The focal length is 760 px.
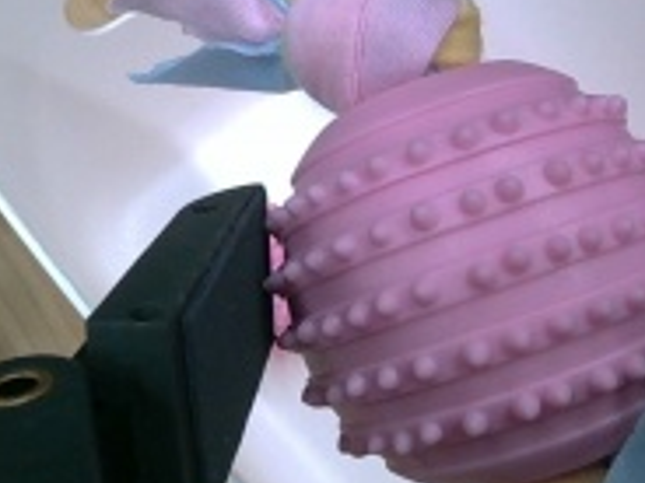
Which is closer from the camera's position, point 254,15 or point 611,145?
point 611,145

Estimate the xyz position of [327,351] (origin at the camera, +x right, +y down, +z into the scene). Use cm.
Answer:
(0.1, 1.3, 9.1)

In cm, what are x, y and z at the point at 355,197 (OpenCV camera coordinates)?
(0.4, -0.5, 8.7)

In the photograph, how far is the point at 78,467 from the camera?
2.35 inches

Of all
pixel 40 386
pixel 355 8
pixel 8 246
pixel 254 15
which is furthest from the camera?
pixel 8 246

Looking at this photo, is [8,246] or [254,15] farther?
[8,246]

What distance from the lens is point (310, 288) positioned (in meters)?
0.092

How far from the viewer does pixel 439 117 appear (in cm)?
8.8

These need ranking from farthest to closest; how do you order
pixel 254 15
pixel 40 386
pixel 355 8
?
pixel 254 15
pixel 355 8
pixel 40 386

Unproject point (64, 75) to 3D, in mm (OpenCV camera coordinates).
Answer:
(-82, -54, 258)

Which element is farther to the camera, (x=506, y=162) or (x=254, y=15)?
(x=254, y=15)

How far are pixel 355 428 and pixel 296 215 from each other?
0.027 metres

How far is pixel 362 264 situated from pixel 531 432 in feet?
0.087

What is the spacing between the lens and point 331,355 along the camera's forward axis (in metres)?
0.091

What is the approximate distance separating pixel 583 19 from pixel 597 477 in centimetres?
19.9

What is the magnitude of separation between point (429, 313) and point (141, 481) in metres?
0.033

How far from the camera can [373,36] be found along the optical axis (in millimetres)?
101

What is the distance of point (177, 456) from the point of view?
7.5 centimetres

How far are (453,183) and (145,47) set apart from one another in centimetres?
21.5

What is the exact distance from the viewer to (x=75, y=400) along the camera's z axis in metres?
0.067

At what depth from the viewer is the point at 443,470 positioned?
87 mm

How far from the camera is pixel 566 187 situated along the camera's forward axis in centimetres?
8.1
